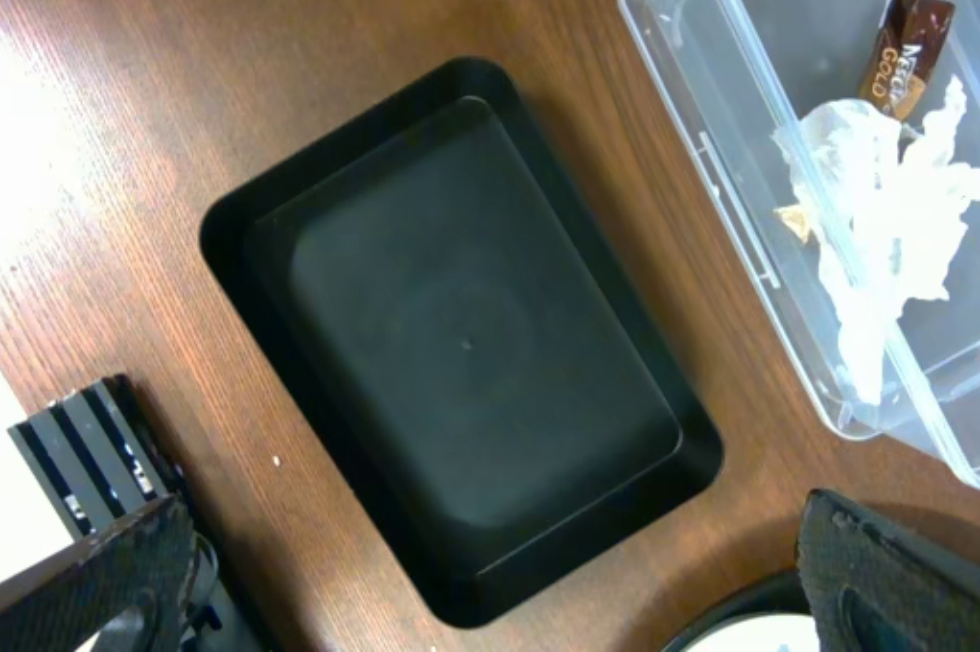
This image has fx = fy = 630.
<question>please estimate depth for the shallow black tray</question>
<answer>36.6 centimeters</answer>
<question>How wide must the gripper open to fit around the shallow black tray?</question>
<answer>19.6 centimeters</answer>
